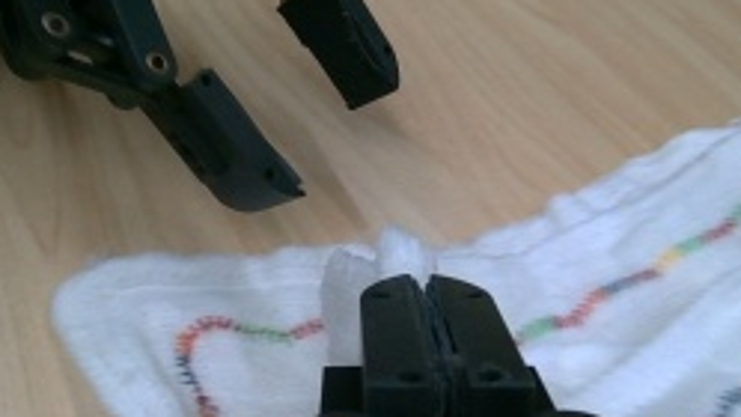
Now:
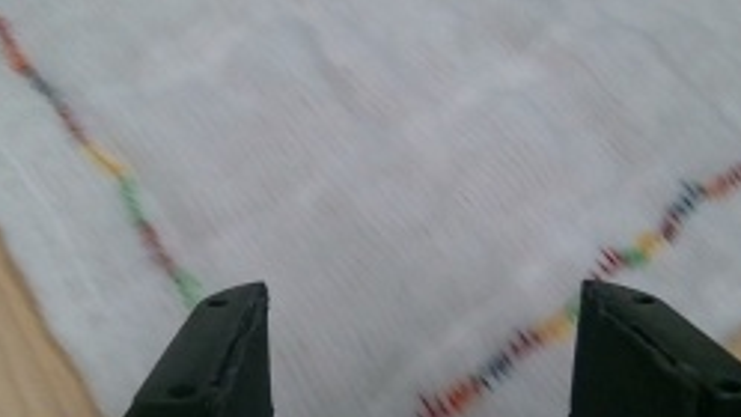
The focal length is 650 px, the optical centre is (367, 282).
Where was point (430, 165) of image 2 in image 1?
out of view
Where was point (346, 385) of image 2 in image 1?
out of view
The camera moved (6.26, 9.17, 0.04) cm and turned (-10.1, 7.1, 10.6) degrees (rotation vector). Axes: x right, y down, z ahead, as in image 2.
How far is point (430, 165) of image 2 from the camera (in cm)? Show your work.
Same point in image 1: out of view, so can't triangulate
Estimated depth ≈ 16.3 cm
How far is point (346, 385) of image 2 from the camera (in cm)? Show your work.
Same point in image 1: out of view, so can't triangulate
Estimated depth ≈ 13.5 cm
